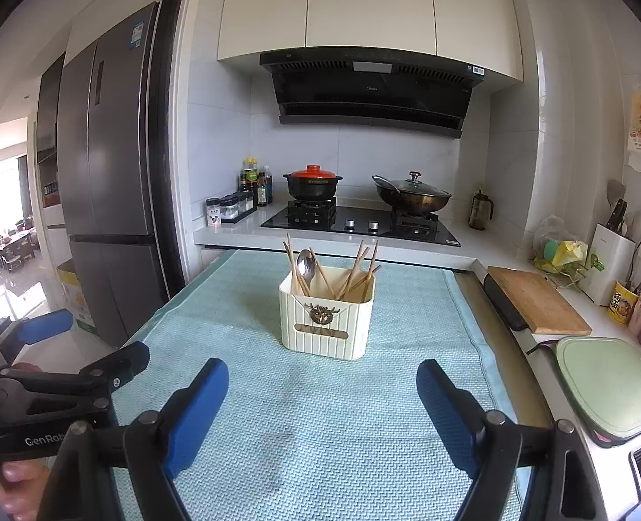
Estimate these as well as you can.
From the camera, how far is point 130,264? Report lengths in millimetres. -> 1036 mm
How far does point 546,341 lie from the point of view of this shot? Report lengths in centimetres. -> 39.9 cm
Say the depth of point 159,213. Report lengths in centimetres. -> 89.8 cm
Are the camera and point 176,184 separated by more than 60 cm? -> yes
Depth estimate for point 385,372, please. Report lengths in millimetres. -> 450 mm
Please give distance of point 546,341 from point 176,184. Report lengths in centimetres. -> 115.1 cm
